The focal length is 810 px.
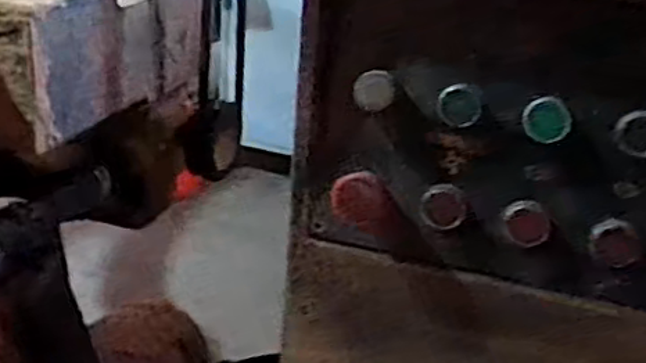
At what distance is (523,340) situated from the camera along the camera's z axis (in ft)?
2.039

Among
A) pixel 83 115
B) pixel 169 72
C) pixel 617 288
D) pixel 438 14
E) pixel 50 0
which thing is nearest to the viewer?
pixel 438 14

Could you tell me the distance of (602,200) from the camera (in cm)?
54.5

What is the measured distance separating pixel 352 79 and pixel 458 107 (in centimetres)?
7.3

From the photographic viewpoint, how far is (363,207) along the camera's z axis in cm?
56.4

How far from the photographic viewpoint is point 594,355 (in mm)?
620

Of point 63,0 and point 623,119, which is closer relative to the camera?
point 623,119

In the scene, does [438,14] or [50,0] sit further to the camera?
[50,0]

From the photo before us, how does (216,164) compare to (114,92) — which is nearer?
(114,92)

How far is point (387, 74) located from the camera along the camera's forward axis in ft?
1.799

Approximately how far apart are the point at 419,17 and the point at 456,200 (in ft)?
0.421

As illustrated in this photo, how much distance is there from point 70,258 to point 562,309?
1915mm

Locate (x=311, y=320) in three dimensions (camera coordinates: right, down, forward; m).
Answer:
(-0.010, 0.108, 0.647)

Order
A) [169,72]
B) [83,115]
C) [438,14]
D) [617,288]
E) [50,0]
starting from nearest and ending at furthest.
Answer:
1. [438,14]
2. [617,288]
3. [50,0]
4. [83,115]
5. [169,72]

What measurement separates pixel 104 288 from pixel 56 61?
168.2cm

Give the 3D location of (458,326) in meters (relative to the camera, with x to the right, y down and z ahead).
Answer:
(0.097, 0.105, 0.615)

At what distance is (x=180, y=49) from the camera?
93.3 cm

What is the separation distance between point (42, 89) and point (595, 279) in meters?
0.473

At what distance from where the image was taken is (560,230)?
550mm

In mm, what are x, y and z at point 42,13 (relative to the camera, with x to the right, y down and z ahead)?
(-243, -146, 672)

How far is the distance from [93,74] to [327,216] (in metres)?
0.312

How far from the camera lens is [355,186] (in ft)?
1.831

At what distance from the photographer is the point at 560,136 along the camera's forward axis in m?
0.537
